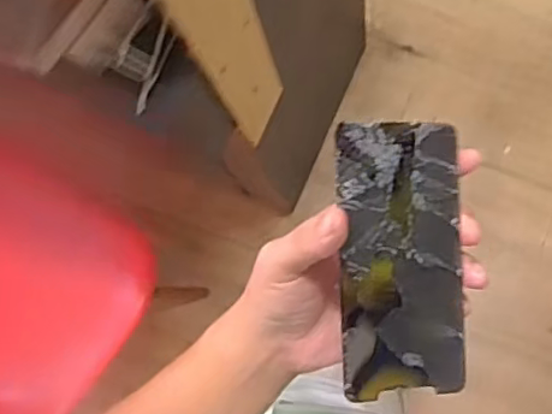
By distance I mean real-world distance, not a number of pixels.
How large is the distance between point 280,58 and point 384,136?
2.770 feet

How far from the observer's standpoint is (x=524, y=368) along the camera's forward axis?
4.830 ft

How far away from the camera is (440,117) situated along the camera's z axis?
60.13 inches

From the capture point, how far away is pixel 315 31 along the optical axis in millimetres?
1215

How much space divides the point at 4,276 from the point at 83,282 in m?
0.125

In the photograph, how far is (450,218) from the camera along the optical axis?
1.229ft

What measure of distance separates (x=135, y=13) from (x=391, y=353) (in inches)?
20.89

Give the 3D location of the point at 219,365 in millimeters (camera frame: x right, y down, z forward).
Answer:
(-33, 97, 429)

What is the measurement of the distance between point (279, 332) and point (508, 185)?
122.7 centimetres

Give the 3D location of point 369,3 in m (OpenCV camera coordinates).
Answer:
(0.223, -0.468, 1.617)

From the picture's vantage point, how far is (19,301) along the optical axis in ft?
4.079

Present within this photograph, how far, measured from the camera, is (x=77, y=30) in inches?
29.11

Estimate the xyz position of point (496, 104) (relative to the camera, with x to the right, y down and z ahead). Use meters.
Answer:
(0.502, -0.235, 1.527)

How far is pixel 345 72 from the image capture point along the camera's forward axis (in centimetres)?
151.1

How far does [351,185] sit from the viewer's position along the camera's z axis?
36.8 cm

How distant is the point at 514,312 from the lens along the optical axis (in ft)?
4.863
